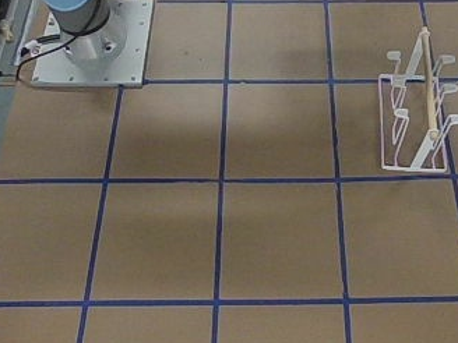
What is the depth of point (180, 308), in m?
0.938
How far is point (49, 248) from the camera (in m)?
0.995
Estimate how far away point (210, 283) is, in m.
0.959
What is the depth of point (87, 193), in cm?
105.1
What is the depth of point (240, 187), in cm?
105.4
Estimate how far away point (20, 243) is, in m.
1.001
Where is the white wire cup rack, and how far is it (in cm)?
(414, 126), 111.8 cm
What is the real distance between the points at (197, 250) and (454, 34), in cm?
77.4
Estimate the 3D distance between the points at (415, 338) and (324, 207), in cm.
28.3
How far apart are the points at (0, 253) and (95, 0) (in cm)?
53.2
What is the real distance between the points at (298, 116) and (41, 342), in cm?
65.0
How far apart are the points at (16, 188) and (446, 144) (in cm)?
89.7
